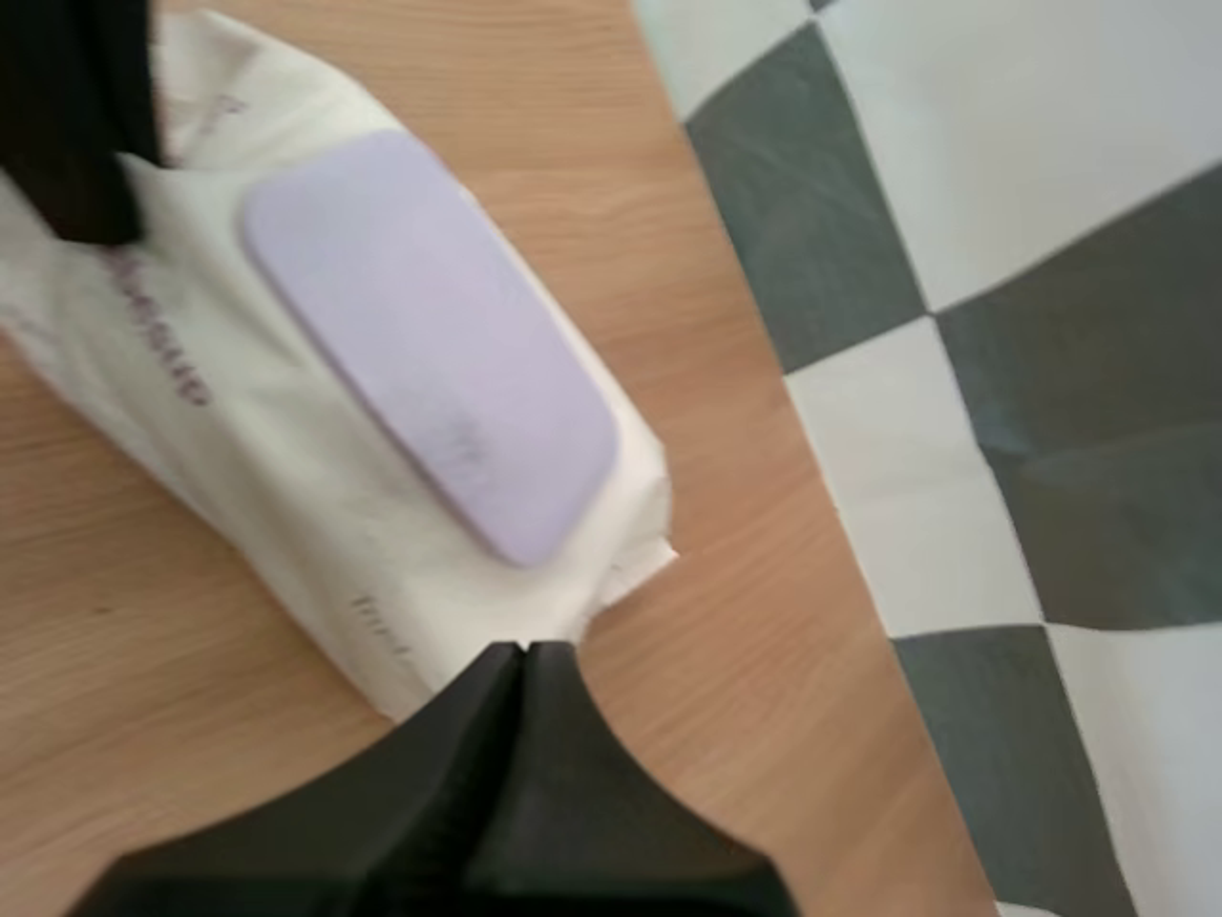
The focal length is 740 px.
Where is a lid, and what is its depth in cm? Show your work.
Pixel: (430, 335)
Edge pixels: (306, 163), (584, 511)
Span in the image = sqrt((584 - 306)^2 + (511 - 163)^2) = 445 px
Actual span ≈ 11.6 cm
Depth = focal length * actual span / span in the image = 740 * 11.6 / 445 = 19.3 cm
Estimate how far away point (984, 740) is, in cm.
38.2
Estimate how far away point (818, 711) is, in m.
0.361
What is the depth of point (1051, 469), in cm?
32.1
